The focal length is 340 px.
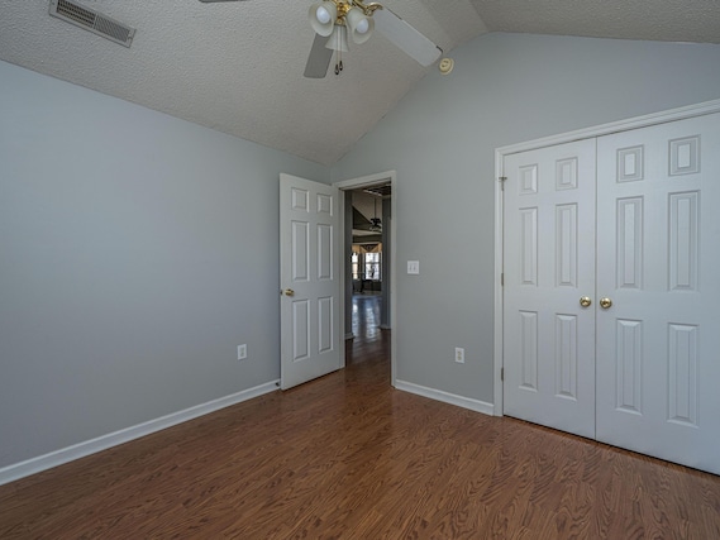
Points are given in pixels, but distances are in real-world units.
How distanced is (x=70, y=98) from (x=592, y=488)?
3805 millimetres

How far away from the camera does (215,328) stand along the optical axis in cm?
291

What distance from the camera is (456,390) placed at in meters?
2.85

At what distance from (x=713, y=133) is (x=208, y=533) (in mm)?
3327

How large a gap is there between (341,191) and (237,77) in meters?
1.55

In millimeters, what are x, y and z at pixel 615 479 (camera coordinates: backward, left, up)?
(-1801, -1436, -1177)

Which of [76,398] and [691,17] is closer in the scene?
[691,17]

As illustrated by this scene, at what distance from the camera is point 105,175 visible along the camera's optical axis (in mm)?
2316

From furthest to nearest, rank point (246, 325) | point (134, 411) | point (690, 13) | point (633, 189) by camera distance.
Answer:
point (246, 325), point (134, 411), point (633, 189), point (690, 13)

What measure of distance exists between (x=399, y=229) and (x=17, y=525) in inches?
117

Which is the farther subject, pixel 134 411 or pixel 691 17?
pixel 134 411

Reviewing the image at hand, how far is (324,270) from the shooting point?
3670mm

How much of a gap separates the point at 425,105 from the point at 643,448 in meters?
3.06

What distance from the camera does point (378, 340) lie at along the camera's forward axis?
525cm

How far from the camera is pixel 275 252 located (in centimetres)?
338

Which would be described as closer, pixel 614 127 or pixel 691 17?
pixel 691 17

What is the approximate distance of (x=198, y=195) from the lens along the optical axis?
2.79m

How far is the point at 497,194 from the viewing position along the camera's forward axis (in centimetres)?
258

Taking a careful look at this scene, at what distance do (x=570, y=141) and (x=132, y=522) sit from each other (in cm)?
335

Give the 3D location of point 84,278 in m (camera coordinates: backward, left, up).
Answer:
(-2.23, 1.75, -0.06)

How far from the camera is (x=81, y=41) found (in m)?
2.00

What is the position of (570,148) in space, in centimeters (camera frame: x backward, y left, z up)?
(-226, -147, 85)

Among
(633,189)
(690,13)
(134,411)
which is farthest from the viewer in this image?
(134,411)
